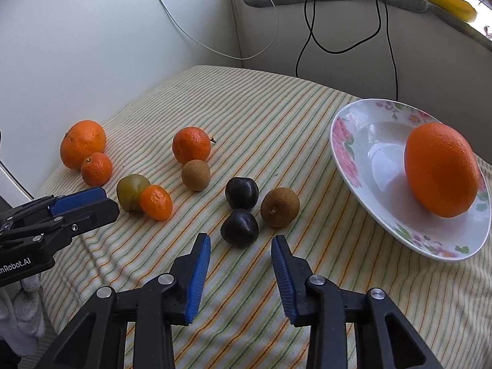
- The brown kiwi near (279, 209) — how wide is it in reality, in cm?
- 2.7 centimetres
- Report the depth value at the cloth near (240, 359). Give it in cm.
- 8.7 centimetres
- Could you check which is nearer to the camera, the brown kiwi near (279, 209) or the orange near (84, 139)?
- the brown kiwi
